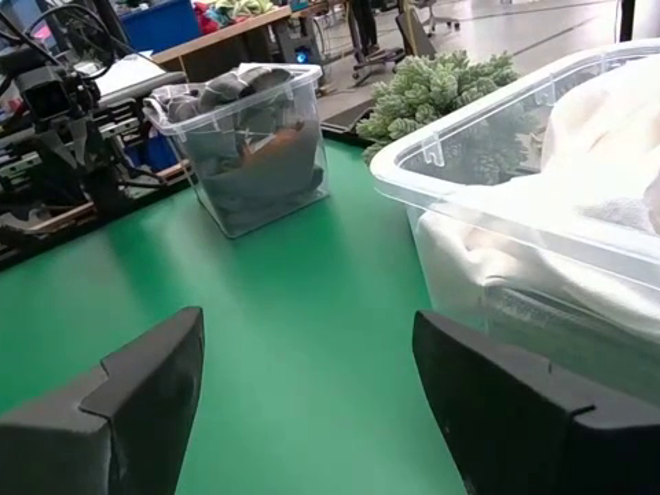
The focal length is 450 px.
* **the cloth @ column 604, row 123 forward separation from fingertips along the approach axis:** 4.9 inches
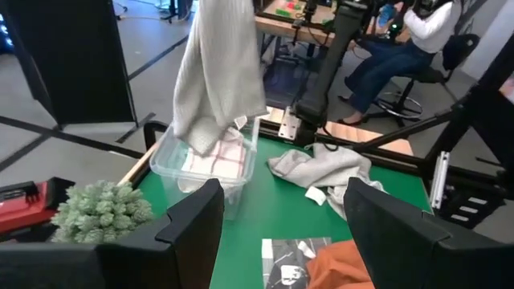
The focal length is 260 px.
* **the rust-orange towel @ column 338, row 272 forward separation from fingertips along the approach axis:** 9.2 inches
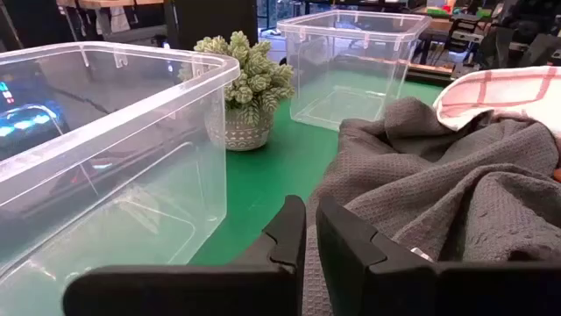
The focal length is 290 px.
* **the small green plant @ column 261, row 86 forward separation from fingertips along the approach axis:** 9.1 inches
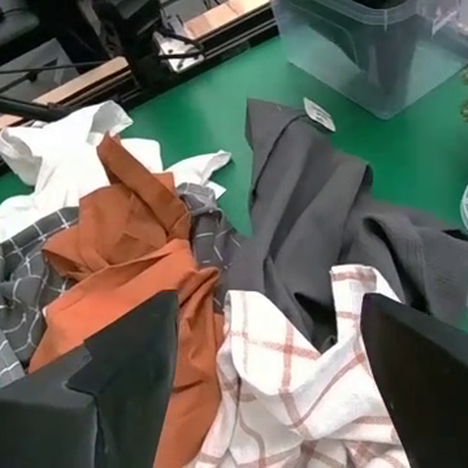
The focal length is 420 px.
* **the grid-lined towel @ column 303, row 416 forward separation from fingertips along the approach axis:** 4.9 inches
